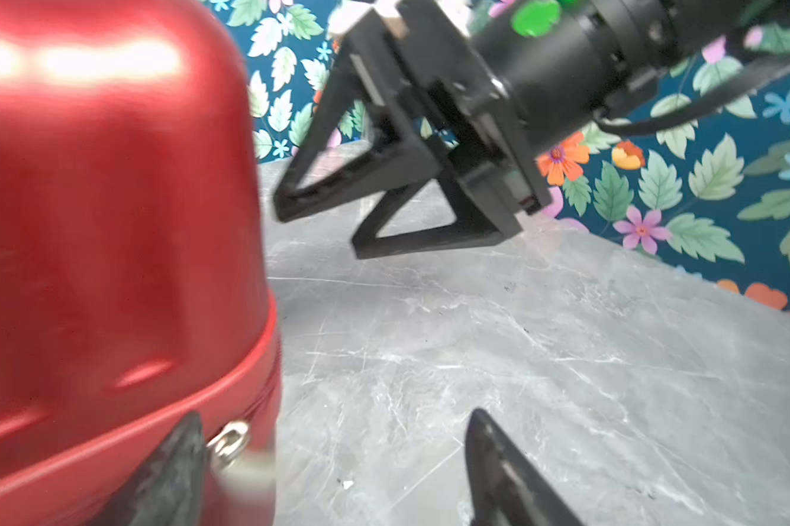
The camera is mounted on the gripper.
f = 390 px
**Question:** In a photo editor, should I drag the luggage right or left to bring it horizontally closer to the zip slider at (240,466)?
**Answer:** right

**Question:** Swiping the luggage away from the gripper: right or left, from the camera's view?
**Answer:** left

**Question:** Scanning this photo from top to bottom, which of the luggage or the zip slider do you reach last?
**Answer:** the zip slider

